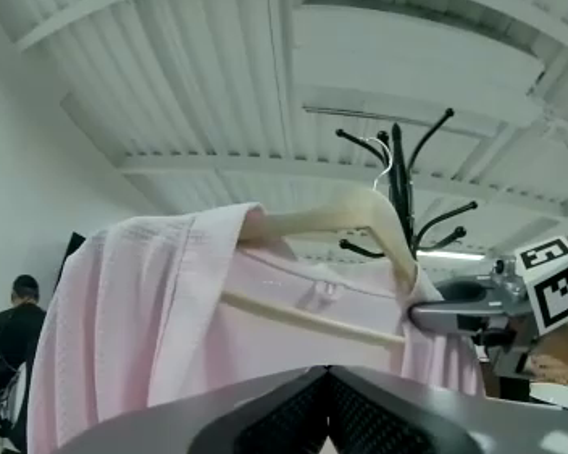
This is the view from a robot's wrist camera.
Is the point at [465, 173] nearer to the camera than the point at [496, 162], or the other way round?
The point at [496, 162].
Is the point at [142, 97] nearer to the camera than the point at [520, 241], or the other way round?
The point at [142, 97].
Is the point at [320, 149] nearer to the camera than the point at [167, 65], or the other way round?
The point at [167, 65].
